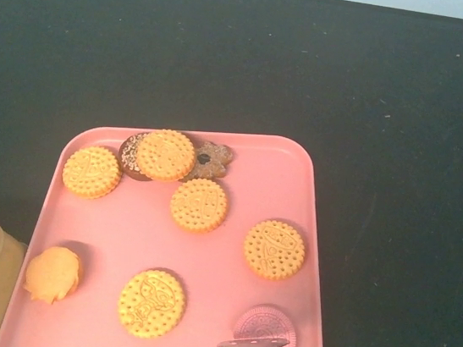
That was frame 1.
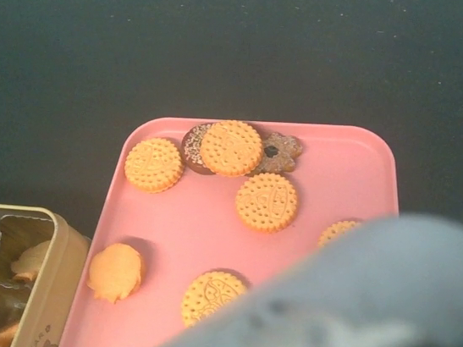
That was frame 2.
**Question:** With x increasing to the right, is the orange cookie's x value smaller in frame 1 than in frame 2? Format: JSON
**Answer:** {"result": "yes"}

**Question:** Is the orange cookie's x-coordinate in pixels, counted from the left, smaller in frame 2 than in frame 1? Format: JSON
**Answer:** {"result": "no"}

